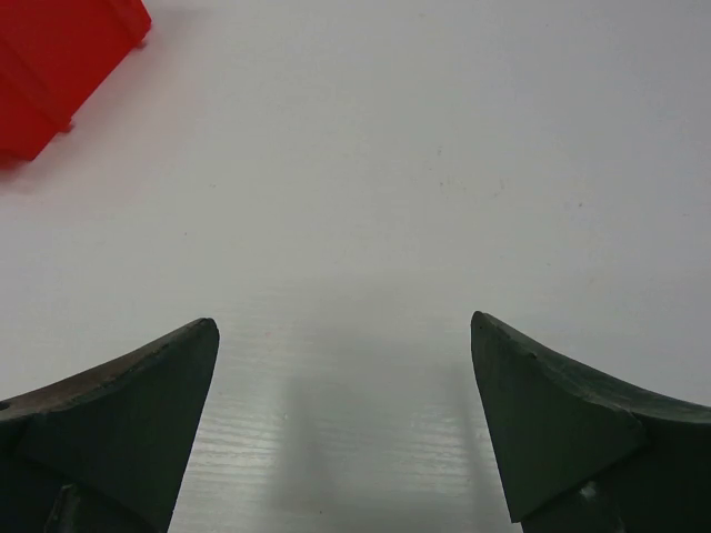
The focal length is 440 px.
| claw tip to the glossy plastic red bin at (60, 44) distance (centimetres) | 28 |
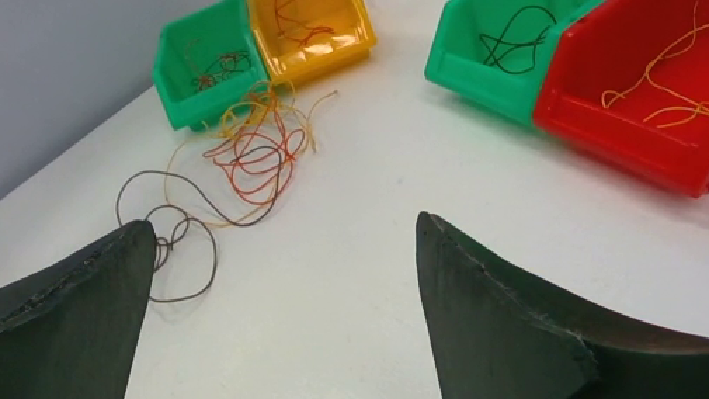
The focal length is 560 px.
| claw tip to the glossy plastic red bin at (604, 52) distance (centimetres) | 34 |
